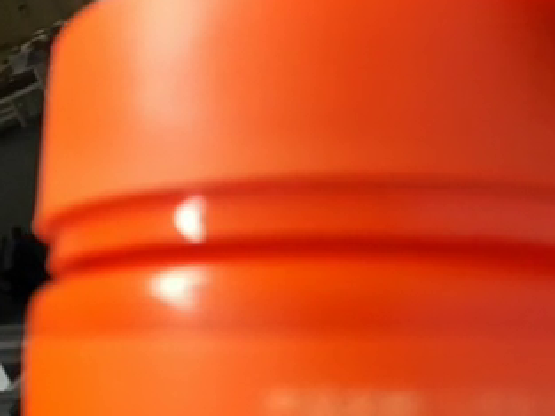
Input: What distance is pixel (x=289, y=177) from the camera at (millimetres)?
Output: 53 millimetres.
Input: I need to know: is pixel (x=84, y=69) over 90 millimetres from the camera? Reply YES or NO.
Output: NO.
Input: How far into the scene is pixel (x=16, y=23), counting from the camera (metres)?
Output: 4.404 metres.
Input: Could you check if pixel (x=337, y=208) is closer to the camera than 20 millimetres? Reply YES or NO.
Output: NO.
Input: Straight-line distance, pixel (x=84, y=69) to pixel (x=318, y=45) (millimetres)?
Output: 18 millimetres.
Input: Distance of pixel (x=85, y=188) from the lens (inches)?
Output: 2.4 inches.
